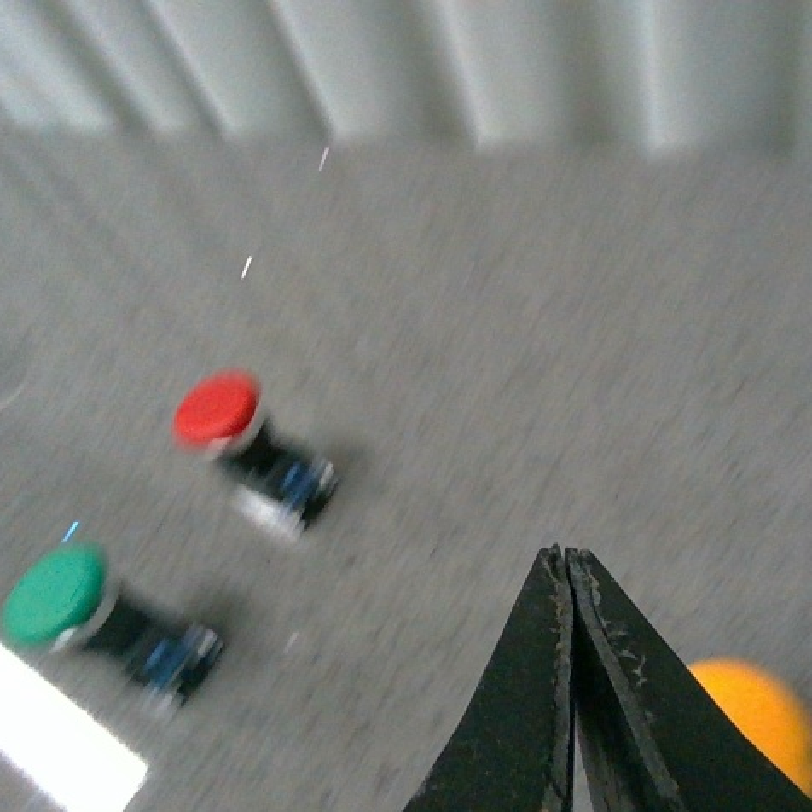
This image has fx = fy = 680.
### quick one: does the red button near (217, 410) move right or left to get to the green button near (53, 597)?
left

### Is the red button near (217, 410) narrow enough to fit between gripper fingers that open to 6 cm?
Yes.

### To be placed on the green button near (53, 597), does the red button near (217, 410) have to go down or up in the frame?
down

